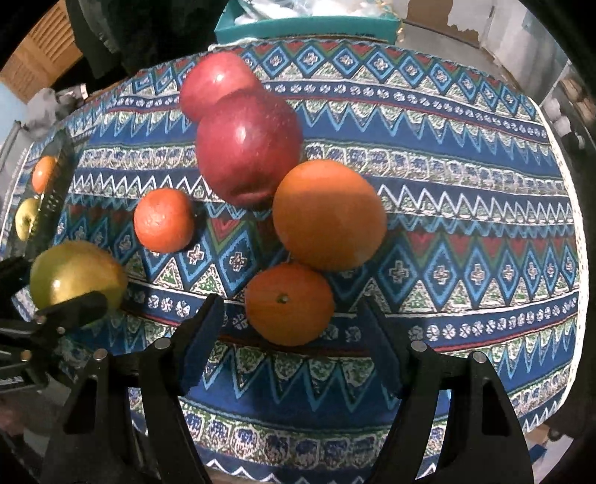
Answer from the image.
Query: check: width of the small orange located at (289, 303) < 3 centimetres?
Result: No.
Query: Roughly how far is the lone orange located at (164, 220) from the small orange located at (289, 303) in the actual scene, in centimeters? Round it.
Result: ~9 centimetres.
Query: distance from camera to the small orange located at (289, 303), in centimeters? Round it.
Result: ~10 centimetres.
